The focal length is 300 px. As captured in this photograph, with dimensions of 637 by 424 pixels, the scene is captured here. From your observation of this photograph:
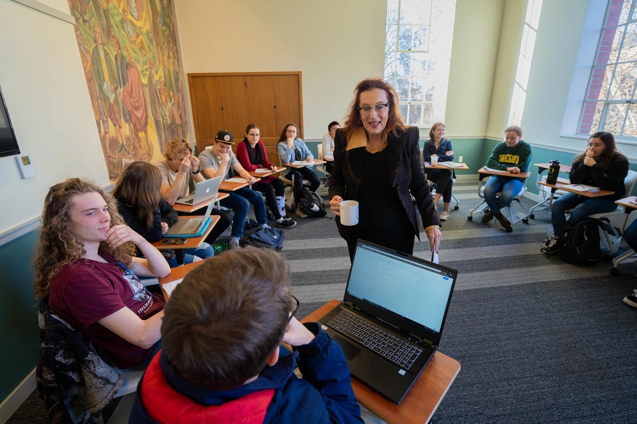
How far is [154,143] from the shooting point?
418 centimetres

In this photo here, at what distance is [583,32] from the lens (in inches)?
166

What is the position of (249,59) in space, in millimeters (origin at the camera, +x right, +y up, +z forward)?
(-1321, 2934, 5688)

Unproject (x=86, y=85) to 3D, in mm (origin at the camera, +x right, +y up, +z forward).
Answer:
(-1982, 1084, 2525)

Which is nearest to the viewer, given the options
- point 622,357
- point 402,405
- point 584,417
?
point 402,405

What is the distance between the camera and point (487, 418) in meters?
1.54

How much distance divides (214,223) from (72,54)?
1774 mm

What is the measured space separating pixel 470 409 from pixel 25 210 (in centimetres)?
284

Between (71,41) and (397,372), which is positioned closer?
(397,372)

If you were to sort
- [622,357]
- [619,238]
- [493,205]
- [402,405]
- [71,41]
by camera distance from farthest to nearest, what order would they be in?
[493,205] > [619,238] > [71,41] > [622,357] > [402,405]

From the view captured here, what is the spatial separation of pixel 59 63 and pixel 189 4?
162 inches

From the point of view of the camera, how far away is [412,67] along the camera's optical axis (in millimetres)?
6062

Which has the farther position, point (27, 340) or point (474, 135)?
point (474, 135)

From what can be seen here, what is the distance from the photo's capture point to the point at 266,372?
609mm

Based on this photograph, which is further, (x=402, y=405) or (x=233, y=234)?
(x=233, y=234)

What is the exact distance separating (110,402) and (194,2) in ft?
20.2

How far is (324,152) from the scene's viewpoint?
18.2 feet

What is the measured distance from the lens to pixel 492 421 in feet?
5.00

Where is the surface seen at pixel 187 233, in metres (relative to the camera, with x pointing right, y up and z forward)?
(-0.88, -0.15, 2.00)

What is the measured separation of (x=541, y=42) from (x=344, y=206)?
224 inches

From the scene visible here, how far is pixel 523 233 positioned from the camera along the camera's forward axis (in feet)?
12.5

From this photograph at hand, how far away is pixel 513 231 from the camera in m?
3.89

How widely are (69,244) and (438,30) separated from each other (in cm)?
688
